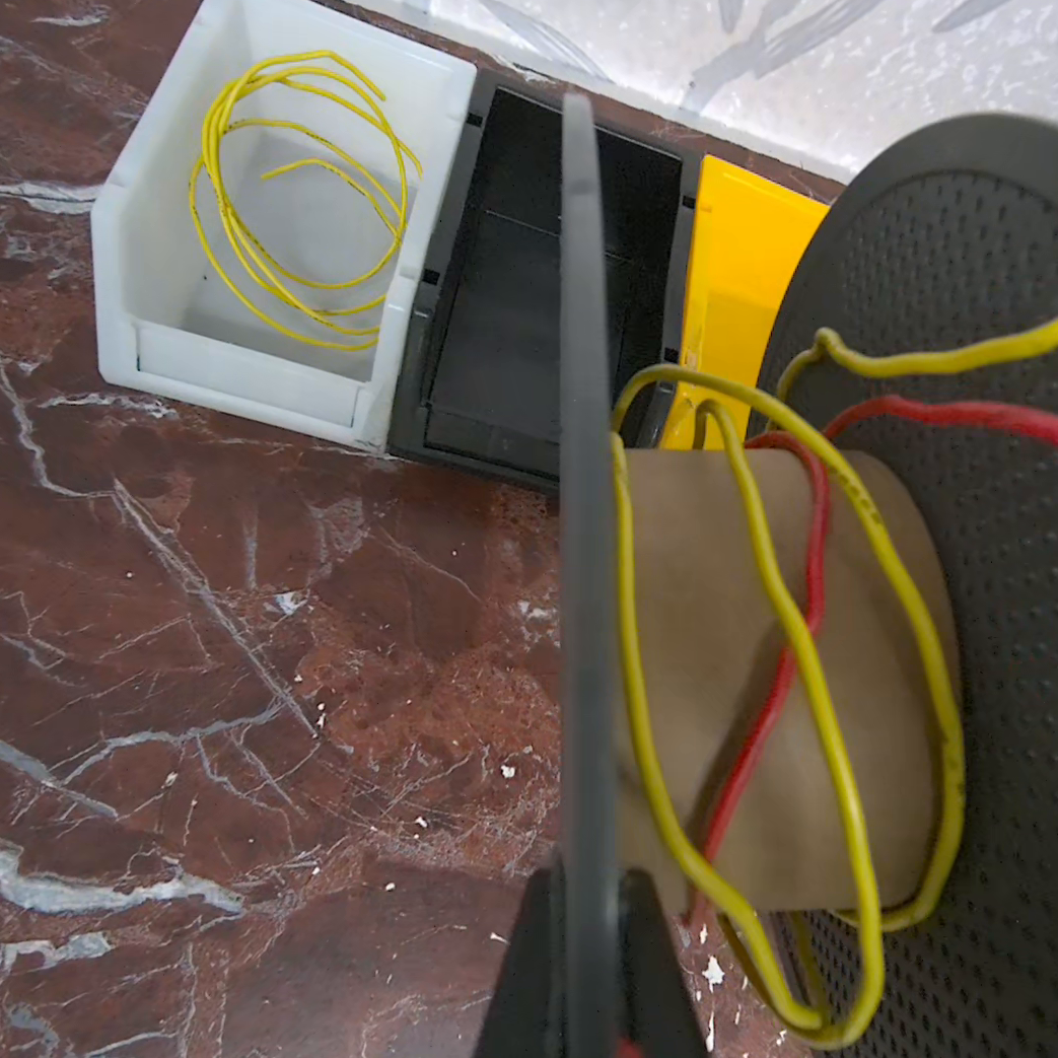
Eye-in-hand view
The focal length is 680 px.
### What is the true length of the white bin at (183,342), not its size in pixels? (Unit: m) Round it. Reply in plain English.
Tip to tip, the white bin at (183,342) measures about 0.19 m.

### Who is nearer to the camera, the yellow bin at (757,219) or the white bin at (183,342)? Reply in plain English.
Looking at the yellow bin at (757,219) and the white bin at (183,342), what sits nearer the lens is the white bin.

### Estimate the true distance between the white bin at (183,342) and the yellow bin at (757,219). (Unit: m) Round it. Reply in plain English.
Measured point to point, the white bin at (183,342) and the yellow bin at (757,219) are 0.30 m apart.

